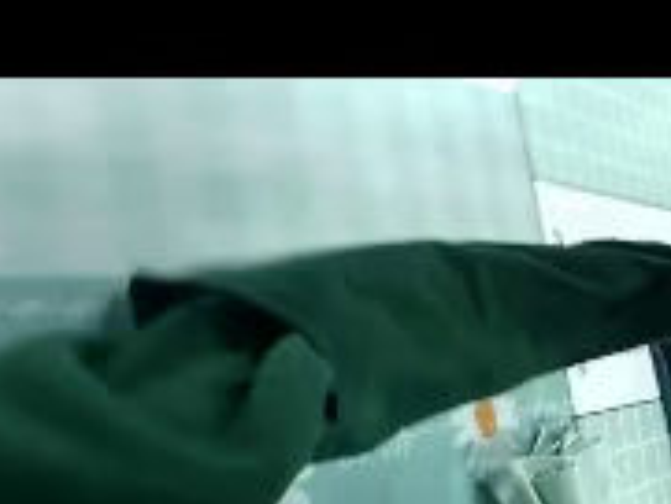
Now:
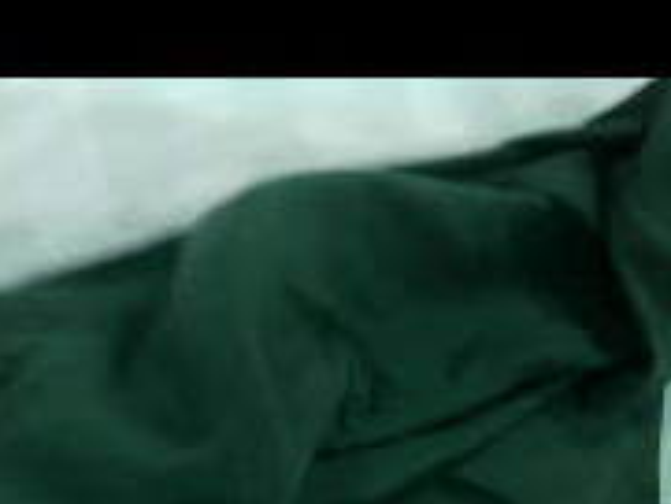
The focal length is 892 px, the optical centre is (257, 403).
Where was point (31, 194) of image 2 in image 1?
out of view
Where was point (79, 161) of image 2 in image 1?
out of view
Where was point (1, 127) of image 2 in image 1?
out of view
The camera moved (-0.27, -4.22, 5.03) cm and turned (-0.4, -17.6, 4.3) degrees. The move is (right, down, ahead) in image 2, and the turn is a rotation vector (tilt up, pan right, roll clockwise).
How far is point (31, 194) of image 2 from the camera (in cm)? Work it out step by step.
Match in image 1: out of view, so can't triangulate
Depth ≈ 40.3 cm
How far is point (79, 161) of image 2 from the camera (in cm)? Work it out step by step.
Match in image 1: out of view, so can't triangulate
Depth ≈ 41.8 cm
